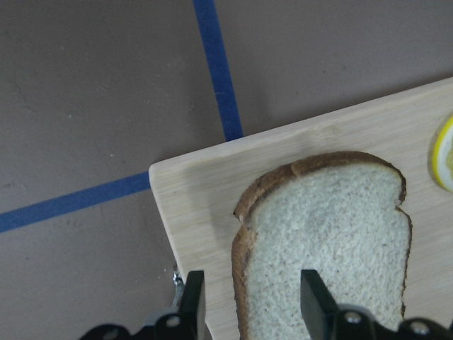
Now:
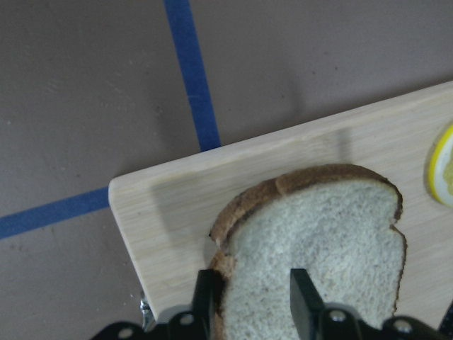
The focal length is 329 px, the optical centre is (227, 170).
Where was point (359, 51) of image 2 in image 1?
[365, 52]
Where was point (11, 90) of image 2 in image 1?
[73, 89]
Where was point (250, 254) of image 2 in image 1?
[269, 229]
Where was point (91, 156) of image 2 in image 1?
[134, 144]
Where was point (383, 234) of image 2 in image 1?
[390, 214]
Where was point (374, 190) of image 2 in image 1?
[380, 173]
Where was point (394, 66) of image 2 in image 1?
[397, 65]
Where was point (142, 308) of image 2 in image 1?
[175, 280]
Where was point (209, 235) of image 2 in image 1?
[233, 213]
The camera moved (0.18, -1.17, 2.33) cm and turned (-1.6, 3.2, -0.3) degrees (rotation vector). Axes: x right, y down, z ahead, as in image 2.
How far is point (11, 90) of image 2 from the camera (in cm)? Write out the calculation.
In image 1: (73, 89)
Lens distortion: small
With the camera's turn undone = (73, 89) rotated by (1.6, -3.2, 0.3) degrees = (49, 76)
Parallax in x = 49 - 11 = 38 px
Pixels from centre = 49 - 227 = -178 px
Depth = (focal length * move right - pixels from centre * move ahead) / parallax = (329 * 0.18 - (-178) * 2.33) / 38 = (59.22 - (-414.74)) / 38 = 473.96 / 38 = 12.5 cm
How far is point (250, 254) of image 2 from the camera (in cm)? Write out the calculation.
In image 1: (269, 229)
Lens distortion: small
With the camera's turn undone = (269, 229) rotated by (1.6, -3.2, 0.3) degrees = (250, 219)
Parallax in y = 219 - 254 = -35 px
Pixels from centre = 219 - 170 = 49 px
Depth = (focal length * move down - pixels from centre * move ahead) / parallax = (329 * (-1.17) - 49 * 2.33) / (-35) = (-384.93 - 114.17) / (-35) = -499.1 / (-35) = 14.3 cm
